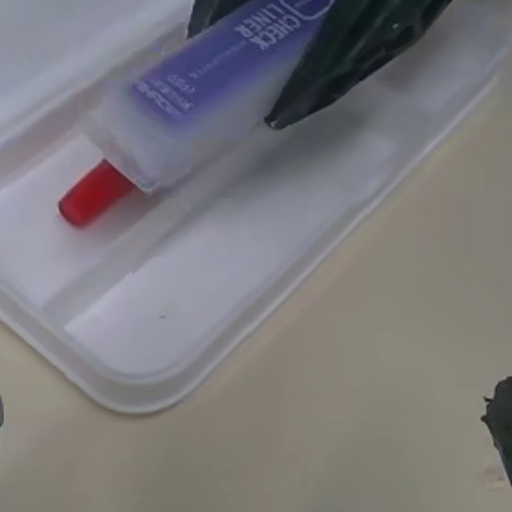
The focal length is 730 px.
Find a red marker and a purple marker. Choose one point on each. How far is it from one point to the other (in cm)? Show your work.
Red marker: pixel (103, 188), depth ≈ 20.7 cm
Purple marker: pixel (197, 101), depth ≈ 17.4 cm
Offset across the image ≈ 2.9 cm
Depth offset = 20.7 − 17.4 = 3.3 cm
Total distance = √(offset across the image² + depth offset²) = √(2.9² + 3.3²) = 4.4 cm
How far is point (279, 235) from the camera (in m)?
0.21
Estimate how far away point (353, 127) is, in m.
0.23
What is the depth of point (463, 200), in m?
0.23
